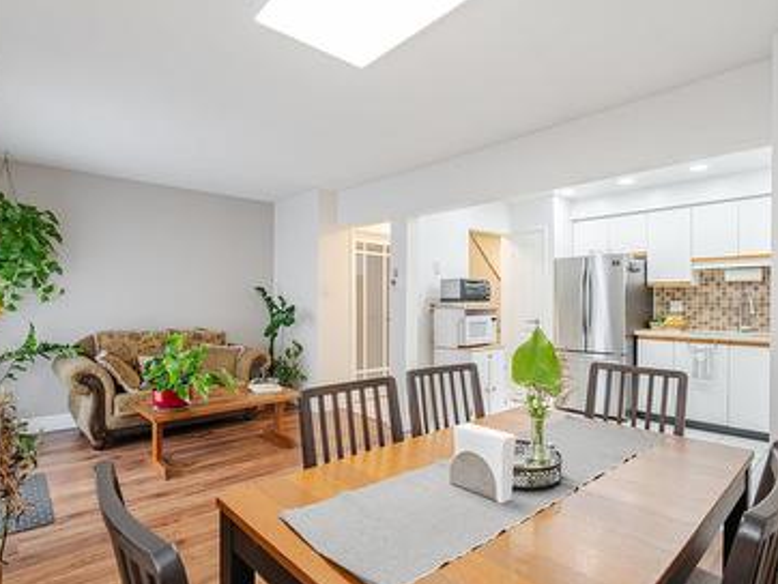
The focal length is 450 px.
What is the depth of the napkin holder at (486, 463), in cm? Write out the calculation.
Opposite edges: (483, 425), (483, 497)
True size ≈ 19.4 cm
Size in the image = 497 − 425 = 72 px
Depth = focal length × true size / size in the image = 450 × 19.4 / 72 = 121.2 cm
